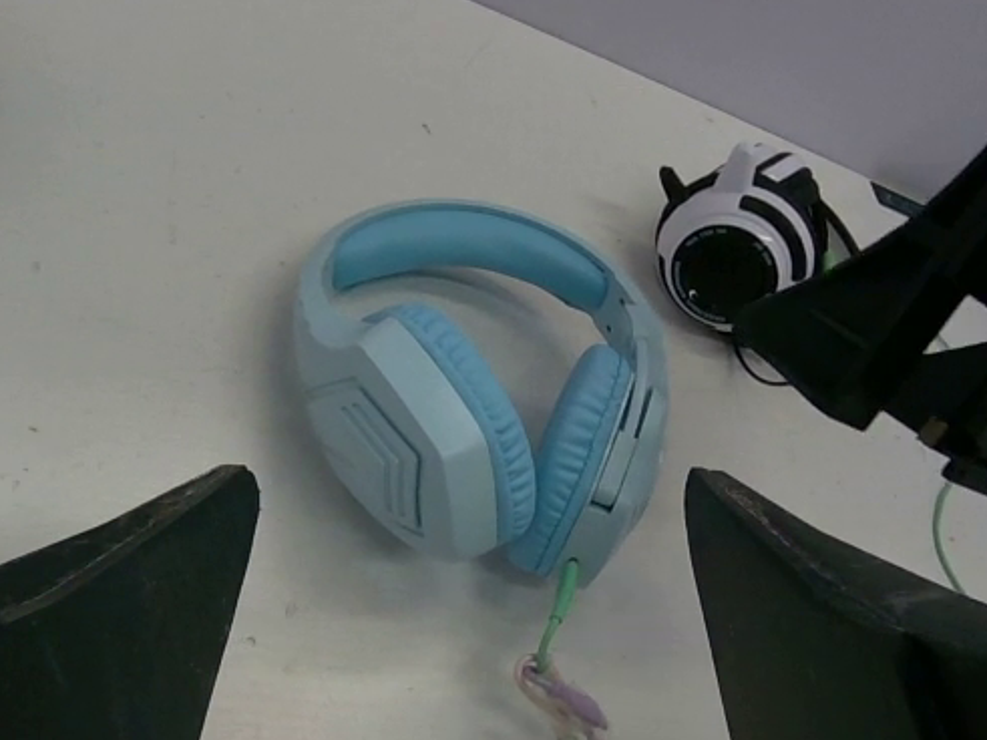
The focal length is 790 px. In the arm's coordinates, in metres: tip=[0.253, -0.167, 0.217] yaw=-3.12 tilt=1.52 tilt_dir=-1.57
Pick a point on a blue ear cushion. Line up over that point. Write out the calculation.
Blue ear cushion: at (571, 451)
Where the gripper would land: (226, 723)
Error right in the picture ≈ 0.101 m
Error up in the picture ≈ 0.102 m
Picture right, in the arm's axes = (cos(yaw), sin(yaw)) = (cos(-3.12), sin(-3.12)) = (-1.000, -0.022)
Picture up, in the arm's axes = (-sin(yaw), cos(yaw)) = (0.022, -1.000)
Move = error right × picture right + error up × picture up = 0.101 × (-1.000, -0.022) + 0.102 × (0.022, -1.000) = (-0.099, -0.104) m
New position = tip + move = (0.253, -0.167) + (-0.099, -0.104) = (0.154, -0.271) m
Length of the move = √((-0.099)² + (-0.104)²) = 0.144 m
Lined up to begin with (within 0.02 m)? 0.144 ≥ 0.02, so no
